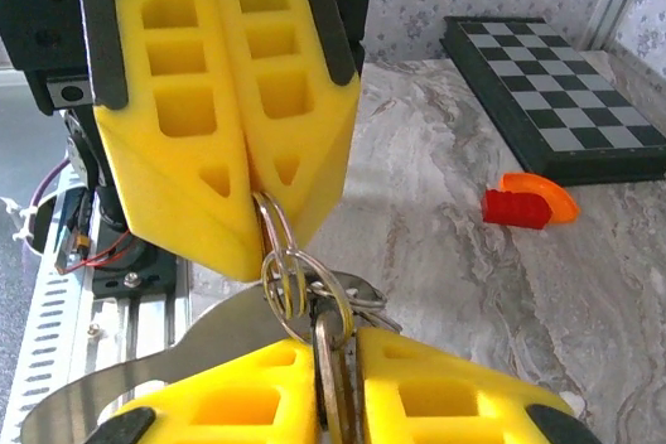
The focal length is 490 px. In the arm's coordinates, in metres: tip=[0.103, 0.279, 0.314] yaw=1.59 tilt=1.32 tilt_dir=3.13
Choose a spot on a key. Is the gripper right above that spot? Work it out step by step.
Key: pixel (329, 389)
Spot straight below the gripper: (341, 354)
Offset right in the image ≈ -0.003 m
Offset up in the image ≈ -0.012 m
Image right, in the arm's axes = (cos(yaw), sin(yaw)) = (cos(1.59), sin(1.59)) = (-0.019, 1.000)
Image up, in the arm's axes = (-sin(yaw), cos(yaw)) = (-1.000, -0.019)
Move = offset right × image right + offset up × image up = -0.003 × (-0.019, 1.000) + (-0.012) × (-1.000, -0.019) = (0.012, -0.003) m
New position = tip + move = (0.103, 0.279) + (0.012, -0.003) = (0.115, 0.276) m
Length of the move = √(0.012² + (-0.003)²) = 0.012 m
Lined up (within 0.02 m)? 0.012 < 0.02, so yes
